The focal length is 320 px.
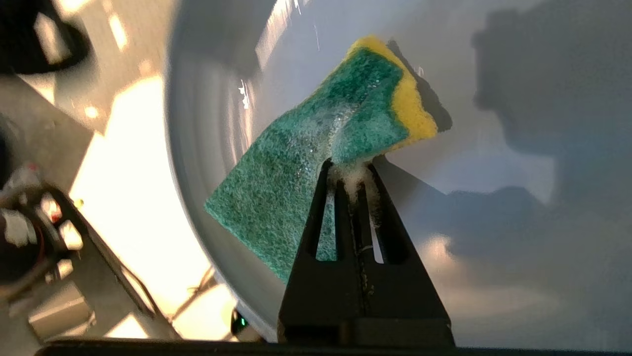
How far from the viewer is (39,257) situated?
35.8 cm

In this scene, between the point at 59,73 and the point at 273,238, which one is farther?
the point at 59,73

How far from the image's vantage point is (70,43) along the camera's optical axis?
14.38 inches

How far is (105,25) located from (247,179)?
0.342 meters

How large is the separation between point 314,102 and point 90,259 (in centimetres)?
39.5

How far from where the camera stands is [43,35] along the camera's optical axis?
369 mm

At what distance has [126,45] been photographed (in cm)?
34.4

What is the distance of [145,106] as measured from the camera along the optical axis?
33.8 cm

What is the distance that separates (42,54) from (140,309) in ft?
1.038

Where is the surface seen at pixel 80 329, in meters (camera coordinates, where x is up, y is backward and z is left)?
(-0.171, -0.360, 0.271)

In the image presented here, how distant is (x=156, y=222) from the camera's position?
1.180 feet

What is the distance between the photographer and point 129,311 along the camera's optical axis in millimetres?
361

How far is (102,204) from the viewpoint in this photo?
0.373 metres

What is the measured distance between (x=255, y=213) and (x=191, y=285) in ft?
0.874

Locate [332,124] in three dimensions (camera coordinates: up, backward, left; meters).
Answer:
(0.020, -0.119, -0.005)

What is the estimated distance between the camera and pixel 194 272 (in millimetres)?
358

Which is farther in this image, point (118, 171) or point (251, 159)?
point (118, 171)

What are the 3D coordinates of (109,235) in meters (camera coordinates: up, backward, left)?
(-0.067, -0.380, 0.250)

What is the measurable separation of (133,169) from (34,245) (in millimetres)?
141

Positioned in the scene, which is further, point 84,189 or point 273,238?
point 84,189

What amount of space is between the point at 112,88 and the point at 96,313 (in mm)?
256
